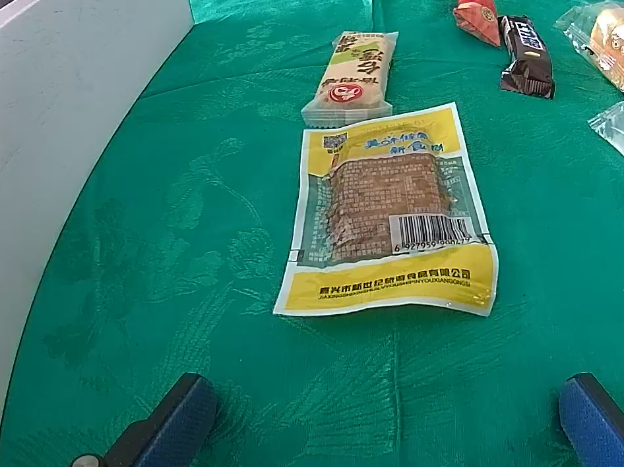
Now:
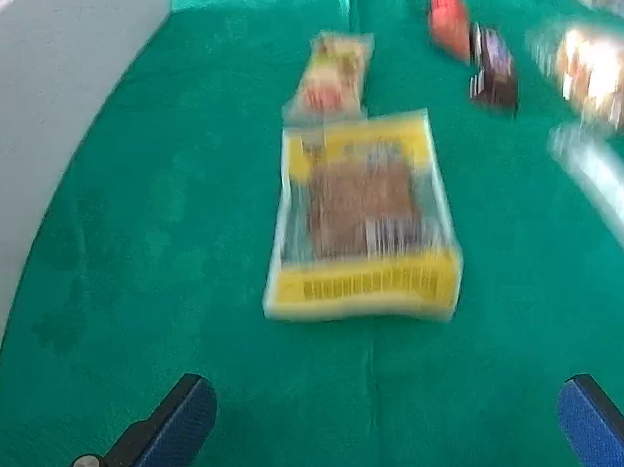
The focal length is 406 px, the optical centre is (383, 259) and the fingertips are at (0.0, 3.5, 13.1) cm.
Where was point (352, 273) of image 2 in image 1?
[373, 273]
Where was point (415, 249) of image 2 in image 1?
[443, 246]
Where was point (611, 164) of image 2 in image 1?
out of view
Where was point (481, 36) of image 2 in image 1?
[511, 28]
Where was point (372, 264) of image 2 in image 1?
[395, 263]
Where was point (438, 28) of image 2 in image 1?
[465, 21]
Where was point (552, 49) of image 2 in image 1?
[585, 33]
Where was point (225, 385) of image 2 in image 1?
[234, 393]
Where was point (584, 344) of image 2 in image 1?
out of view
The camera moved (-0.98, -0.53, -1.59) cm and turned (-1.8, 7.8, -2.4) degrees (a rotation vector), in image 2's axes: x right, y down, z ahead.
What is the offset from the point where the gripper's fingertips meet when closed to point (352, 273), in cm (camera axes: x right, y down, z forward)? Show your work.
Match in image 1: (373, 273)
Lens distortion: small
With the camera's turn undone = (373, 273) rotated by (1.8, -7.8, 2.4) degrees = (317, 259)
Shift in x = 317 - 352 = -35 px
Pixels from centre = 317 - 383 = -66 px
Depth = (focal length · move right - pixels from centre · move ahead) / shift = (406 · (-0.98) - (-66) · (-1.59)) / (-35) = (-397.88 - 104.94) / (-35) = -502.82 / (-35) = 14.4 cm
Right of the camera = (x - centre x) · depth / focal length = (352 - 383) · 14.4 / 406 = -1.1 cm
Down from the camera = (y - centre y) · depth / focal length = (273 - 259) · 14.4 / 406 = 0.5 cm
Offset = (right, down, depth) - fingertips = (-1.1, 0.5, 14.4) - (0.0, 3.5, 13.1) = (-1.1, -3.0, 1.3) cm
Would closing now pinch that exact spot? no
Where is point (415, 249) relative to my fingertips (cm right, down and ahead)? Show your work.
Match in image 1: (443, 246)
Lens distortion: small
With the camera's turn undone = (443, 246) rotated by (1.8, -7.8, 2.4) degrees = (388, 235)
Shift in x = 388 - 415 = -27 px
Pixels from centre = 388 - 383 = 5 px
Depth = (focal length · move right - pixels from centre · move ahead) / shift = (406 · (-0.98) - 5 · (-1.59)) / (-27) = (-397.88 - (-7.95)) / (-27) = -389.93 / (-27) = 14.4 cm
Right of the camera = (x - centre x) · depth / focal length = (415 - 383) · 14.4 / 406 = 1.1 cm
Down from the camera = (y - centre y) · depth / focal length = (249 - 259) · 14.4 / 406 = -0.4 cm
Offset = (right, down, depth) - fingertips = (1.1, -0.4, 14.4) - (0.0, 3.5, 13.1) = (1.1, -3.9, 1.3) cm
Would closing now pinch that exact spot? no
